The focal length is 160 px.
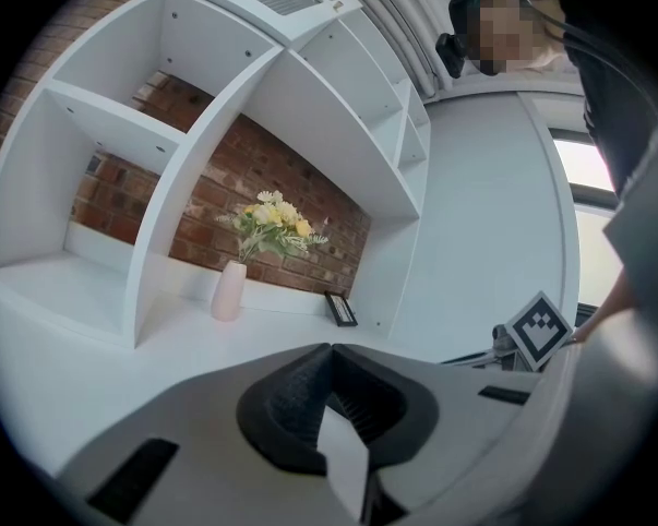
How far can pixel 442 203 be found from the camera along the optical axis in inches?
27.01

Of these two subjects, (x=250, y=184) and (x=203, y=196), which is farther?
(x=250, y=184)

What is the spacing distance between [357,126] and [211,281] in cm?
50.6

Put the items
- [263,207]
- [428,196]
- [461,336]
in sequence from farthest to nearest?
[428,196], [461,336], [263,207]

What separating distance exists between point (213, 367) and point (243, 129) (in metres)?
0.602

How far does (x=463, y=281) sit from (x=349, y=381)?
0.724 meters

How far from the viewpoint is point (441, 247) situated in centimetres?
63.8

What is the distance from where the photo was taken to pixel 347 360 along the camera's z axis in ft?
0.285

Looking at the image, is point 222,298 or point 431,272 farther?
point 431,272

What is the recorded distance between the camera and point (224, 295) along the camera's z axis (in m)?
0.292

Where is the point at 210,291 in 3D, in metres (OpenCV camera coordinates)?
(-0.296, 0.073, 0.355)

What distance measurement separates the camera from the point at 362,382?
0.074 m

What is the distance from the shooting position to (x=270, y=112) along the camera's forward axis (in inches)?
12.25

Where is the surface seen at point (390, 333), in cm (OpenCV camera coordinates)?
(23.8, 27.6, 59.2)

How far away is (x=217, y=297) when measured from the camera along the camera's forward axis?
29.0cm

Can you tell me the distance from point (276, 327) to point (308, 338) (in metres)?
0.080

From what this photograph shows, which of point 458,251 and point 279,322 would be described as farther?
point 458,251

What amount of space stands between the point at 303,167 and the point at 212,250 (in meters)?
0.431

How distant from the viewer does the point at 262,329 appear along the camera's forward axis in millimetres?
334

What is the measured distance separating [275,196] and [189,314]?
12.15 inches

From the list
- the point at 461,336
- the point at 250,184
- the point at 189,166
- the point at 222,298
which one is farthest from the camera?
the point at 461,336

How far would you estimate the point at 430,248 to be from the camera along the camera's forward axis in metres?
0.654

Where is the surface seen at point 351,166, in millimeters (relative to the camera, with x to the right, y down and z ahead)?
(71, -298, 458)
